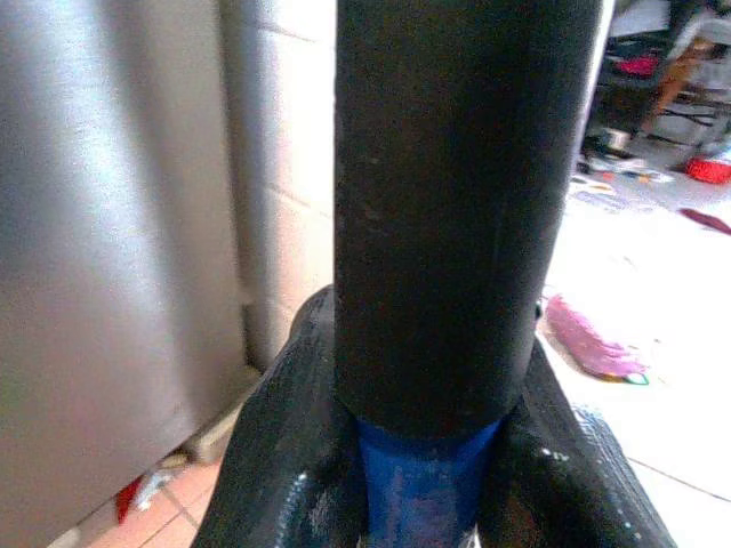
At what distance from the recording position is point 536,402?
0.207 feet

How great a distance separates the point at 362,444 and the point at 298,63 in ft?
2.01

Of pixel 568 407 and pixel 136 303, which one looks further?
pixel 136 303

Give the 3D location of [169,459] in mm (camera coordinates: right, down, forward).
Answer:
(-370, 361, 878)

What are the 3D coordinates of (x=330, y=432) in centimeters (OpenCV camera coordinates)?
(-0.4, 2.0, 5.8)

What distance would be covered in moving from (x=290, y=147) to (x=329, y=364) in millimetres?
647

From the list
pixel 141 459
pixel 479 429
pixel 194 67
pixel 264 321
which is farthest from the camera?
pixel 264 321

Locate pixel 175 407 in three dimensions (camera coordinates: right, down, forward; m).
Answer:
(-0.324, 0.235, 0.791)

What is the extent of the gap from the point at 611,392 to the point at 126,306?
1113mm

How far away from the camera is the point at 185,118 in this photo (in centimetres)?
57.1

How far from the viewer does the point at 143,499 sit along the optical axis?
0.83 metres

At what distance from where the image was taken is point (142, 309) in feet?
2.11

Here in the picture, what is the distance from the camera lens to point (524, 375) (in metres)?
0.06

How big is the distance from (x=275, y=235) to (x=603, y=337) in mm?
844

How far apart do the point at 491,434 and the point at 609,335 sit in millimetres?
1234

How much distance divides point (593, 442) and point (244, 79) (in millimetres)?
681

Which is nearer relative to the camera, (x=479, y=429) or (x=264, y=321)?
(x=479, y=429)

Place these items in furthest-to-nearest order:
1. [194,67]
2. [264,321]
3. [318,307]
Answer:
[264,321], [194,67], [318,307]

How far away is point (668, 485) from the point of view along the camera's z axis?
967 mm

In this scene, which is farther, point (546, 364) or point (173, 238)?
point (173, 238)

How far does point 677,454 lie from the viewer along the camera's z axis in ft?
3.39

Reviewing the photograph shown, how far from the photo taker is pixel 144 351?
2.228ft

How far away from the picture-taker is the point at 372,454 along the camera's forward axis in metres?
0.06
